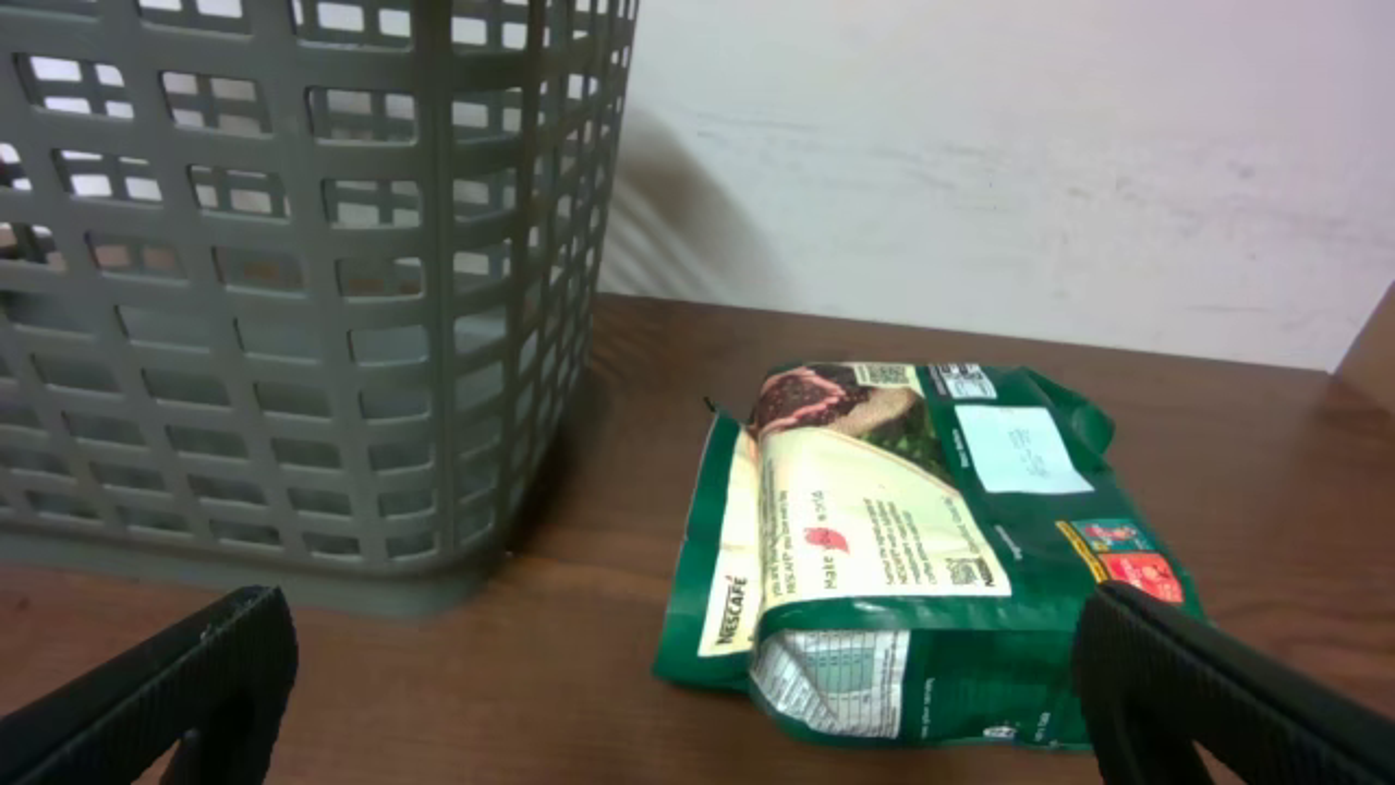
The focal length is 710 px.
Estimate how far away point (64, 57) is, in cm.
16.2
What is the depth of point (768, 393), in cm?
38.7
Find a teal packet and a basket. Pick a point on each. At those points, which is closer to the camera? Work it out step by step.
Teal packet: at (912, 515), depth ≈ 28.2 cm
Basket: at (308, 173), depth ≈ 17.7 cm
Comparison: 17.7 < 28.2
Closer to the camera: basket
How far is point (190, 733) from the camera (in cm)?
6.2
